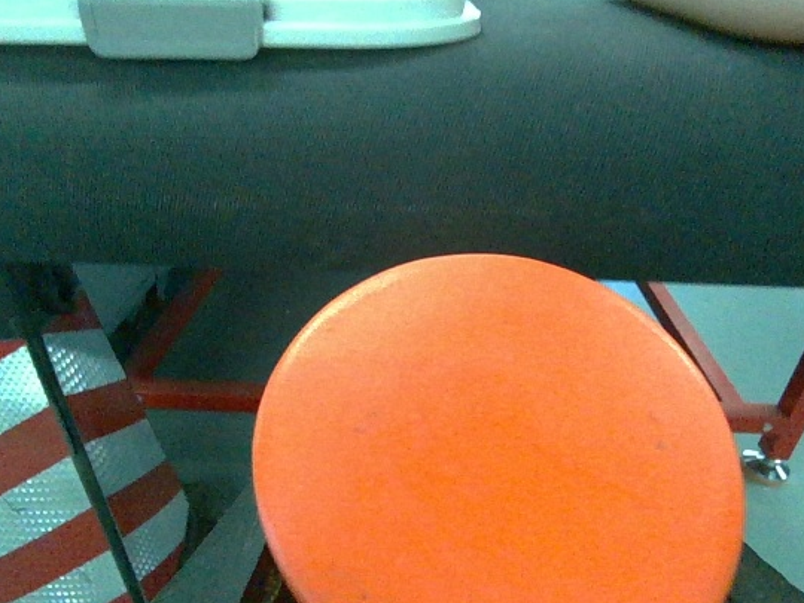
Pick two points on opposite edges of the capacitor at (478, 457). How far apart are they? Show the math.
Real span ~ 5.2 cm
Opposite edges: (252, 457), (737, 457)
Span in pixels = 737 - 252 = 485 px
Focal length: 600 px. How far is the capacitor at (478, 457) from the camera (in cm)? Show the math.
Depth = focal length * real span / span in pixels = 600 * 5.2 / 485 = 6.4 cm
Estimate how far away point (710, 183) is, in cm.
20.0
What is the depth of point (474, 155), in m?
0.20
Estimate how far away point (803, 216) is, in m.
0.20
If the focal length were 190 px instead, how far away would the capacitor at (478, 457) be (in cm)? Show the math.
Depth = focal length * real span / span in pixels = 190 * 5.2 / 485 = 2.0 cm
